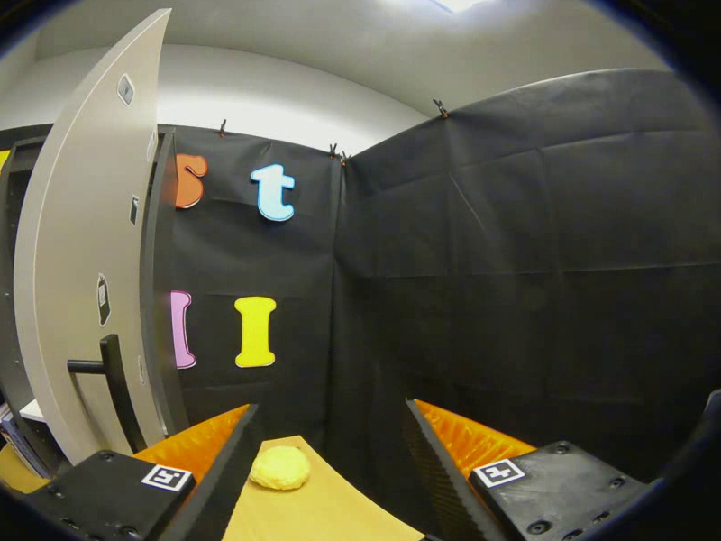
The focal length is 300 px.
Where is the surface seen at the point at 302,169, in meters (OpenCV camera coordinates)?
(-0.234, -0.482, 1.117)

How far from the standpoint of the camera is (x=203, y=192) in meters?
0.85

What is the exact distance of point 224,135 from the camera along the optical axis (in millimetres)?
910

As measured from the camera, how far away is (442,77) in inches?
58.87

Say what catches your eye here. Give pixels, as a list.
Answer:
- open grey cabinet door (90, 287)

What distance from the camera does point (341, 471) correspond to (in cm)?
99.1

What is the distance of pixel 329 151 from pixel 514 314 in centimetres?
109.7

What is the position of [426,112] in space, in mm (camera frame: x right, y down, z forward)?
(550, -1392, 1901)

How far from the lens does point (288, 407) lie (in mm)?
989

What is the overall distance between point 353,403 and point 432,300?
1.878ft

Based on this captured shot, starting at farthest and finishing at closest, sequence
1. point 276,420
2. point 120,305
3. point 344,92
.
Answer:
point 344,92 → point 276,420 → point 120,305

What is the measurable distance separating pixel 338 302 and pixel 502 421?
77.2cm

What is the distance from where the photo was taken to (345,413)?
102.3 cm

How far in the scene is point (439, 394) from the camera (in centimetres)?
71.1

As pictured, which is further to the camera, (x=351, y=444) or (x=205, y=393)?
(x=351, y=444)

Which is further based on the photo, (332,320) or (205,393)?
(332,320)

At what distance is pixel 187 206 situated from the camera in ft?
2.66

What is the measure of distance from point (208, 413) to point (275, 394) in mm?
271
